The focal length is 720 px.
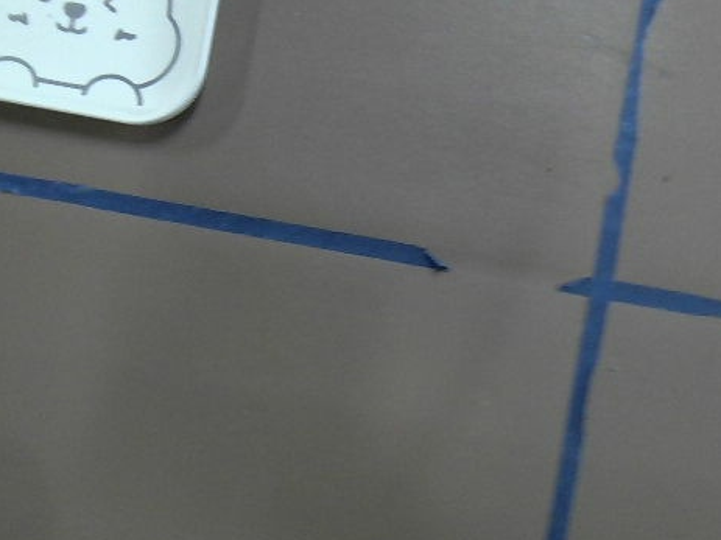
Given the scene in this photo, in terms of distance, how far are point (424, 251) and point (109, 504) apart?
0.662 ft

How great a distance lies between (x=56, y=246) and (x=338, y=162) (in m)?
0.148

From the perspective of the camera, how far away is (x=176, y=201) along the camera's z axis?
0.360 m

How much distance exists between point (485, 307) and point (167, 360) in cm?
15.9

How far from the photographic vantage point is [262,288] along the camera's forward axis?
1.166ft

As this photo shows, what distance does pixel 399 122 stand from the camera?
35.6 centimetres

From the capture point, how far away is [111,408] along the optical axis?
1.168ft

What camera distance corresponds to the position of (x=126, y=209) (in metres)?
0.361

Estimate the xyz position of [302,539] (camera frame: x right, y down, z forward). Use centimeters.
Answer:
(-2.8, 13.3, 34.7)

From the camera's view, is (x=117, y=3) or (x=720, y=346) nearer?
(x=720, y=346)

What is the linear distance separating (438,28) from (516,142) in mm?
67

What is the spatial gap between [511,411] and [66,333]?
0.225m

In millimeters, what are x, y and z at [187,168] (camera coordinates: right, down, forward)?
(-86, -50, 360)

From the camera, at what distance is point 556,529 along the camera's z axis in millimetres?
342

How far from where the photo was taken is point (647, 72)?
0.352 metres

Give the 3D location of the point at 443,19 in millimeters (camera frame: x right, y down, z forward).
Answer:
(40, -122, 358)

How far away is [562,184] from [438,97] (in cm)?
7.3

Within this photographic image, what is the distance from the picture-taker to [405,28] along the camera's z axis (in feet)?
1.177

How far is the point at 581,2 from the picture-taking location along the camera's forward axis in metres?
0.355
